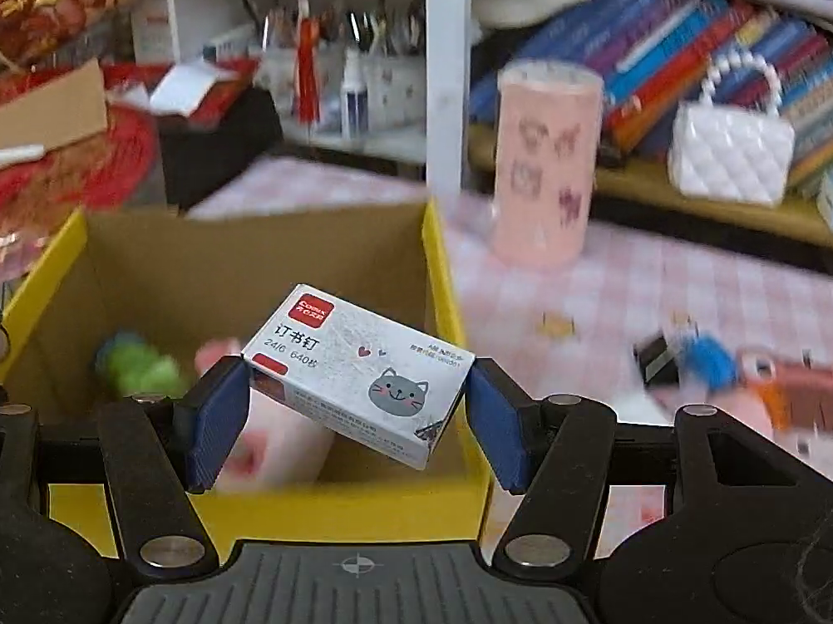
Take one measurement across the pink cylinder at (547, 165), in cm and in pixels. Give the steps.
Physical size: about 8.3 cm
Endpoints: (494, 163), (595, 168)
Apparent size = sqrt((595 - 494)^2 + (168 - 163)^2) = 101 px
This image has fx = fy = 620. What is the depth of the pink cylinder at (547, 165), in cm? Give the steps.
Distance = focal length * physical size / apparent size = 620 * 8.3 / 101 = 51.0 cm
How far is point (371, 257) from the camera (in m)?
0.396
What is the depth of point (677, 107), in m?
0.561
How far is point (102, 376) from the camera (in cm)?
37.4
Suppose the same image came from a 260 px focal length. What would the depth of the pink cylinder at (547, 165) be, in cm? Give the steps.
Distance = focal length * physical size / apparent size = 260 * 8.3 / 101 = 21.4 cm
